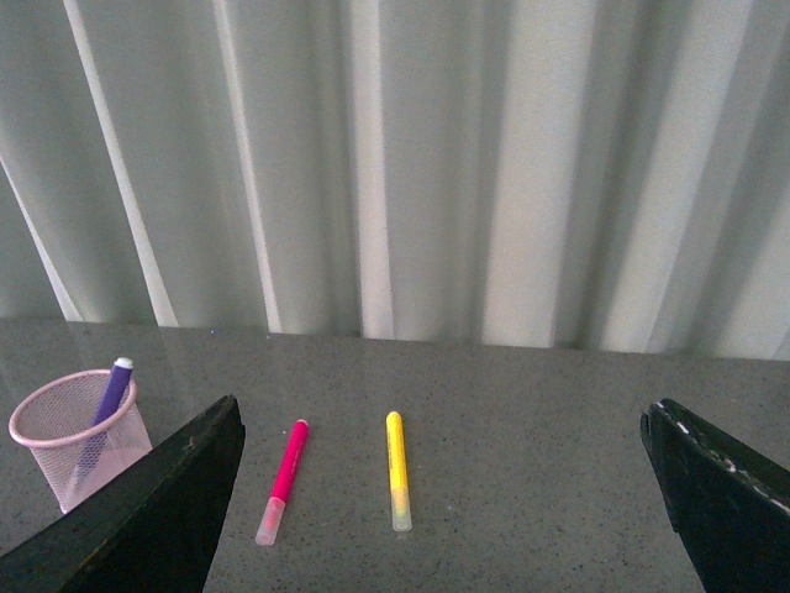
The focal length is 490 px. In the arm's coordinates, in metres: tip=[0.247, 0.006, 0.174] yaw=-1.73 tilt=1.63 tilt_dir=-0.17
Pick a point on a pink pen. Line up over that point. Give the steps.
Pink pen: pixel (280, 491)
Spot straight below the gripper: below the picture
Error right in the picture ~ -0.114 m
Error up in the picture ~ 0.228 m
Picture right, in the arm's axes = (cos(yaw), sin(yaw)) = (cos(-1.73), sin(-1.73)) = (-0.159, -0.987)
Picture up, in the arm's axes = (-sin(yaw), cos(yaw)) = (0.987, -0.159)
Move = error right * picture right + error up * picture up = -0.114 * (-0.159, -0.987) + 0.228 * (0.987, -0.159) = (0.243, 0.076) m
Target = tip + move = (0.247, 0.006) + (0.243, 0.076) = (0.490, 0.082) m
Distance to move = sqrt(0.243**2 + 0.076**2) = 0.255 m
Lined up to begin with (within 0.02 m)? 0.255 >= 0.02, so no
